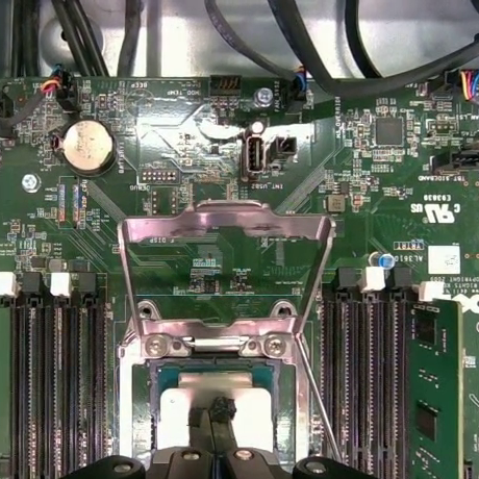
1. To pick up the chip at (388, 127), how wide is it across in m? Number only.
0.012
2. Depth of the green motherboard at (411, 171) from the viewer in m? Number only.
0.170
3. Please report the distance between the lens and the chip at (388, 127). Use m. Number only.
0.170
